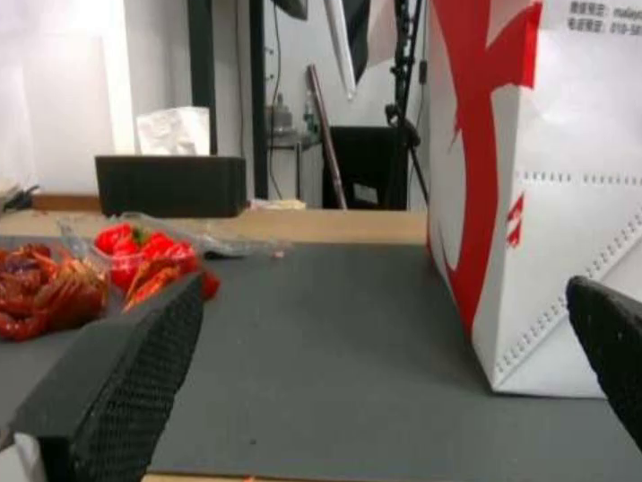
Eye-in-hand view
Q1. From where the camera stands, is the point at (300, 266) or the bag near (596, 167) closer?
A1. bag near (596, 167)

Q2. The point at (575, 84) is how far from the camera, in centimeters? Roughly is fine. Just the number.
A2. 22

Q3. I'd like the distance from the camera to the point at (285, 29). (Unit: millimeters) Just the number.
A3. 2655

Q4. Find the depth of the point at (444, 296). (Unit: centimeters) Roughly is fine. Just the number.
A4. 40

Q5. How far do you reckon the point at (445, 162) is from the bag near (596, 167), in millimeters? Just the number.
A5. 130

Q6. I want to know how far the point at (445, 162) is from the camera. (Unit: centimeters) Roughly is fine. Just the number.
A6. 34

